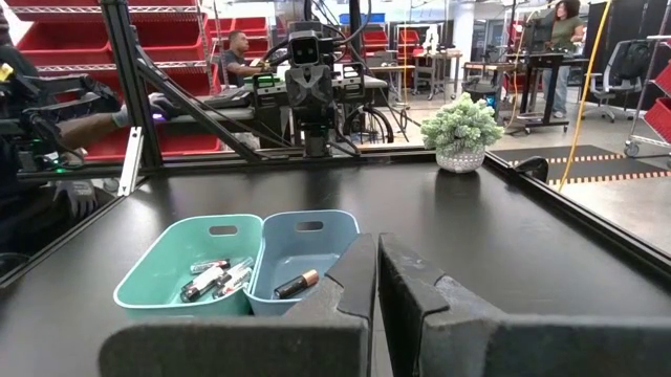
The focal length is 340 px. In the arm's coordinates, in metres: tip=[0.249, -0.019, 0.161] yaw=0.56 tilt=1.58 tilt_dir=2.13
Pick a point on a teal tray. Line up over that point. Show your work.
Teal tray: pixel (201, 239)
Where the gripper would land: below the image
Gap right in the image ≈ -0.200 m
Gap up in the image ≈ 0.304 m
Image right, in the arm's axes = (cos(yaw), sin(yaw)) = (cos(0.56), sin(0.56)) = (0.847, 0.531)
Image up, in the arm's axes = (-sin(yaw), cos(yaw)) = (-0.531, 0.847)
Move = gap right × image right + gap up × image up = -0.200 × (0.847, 0.531) + 0.304 × (-0.531, 0.847) = (-0.331, 0.151) m
Goal = tip + move = (0.249, -0.019) + (-0.331, 0.151) = (-0.082, 0.132) m
Length of the move = √((-0.331)² + 0.151²) = 0.364 m
Lined up to begin with (within 0.02 m)? 0.364 ≥ 0.02, so no
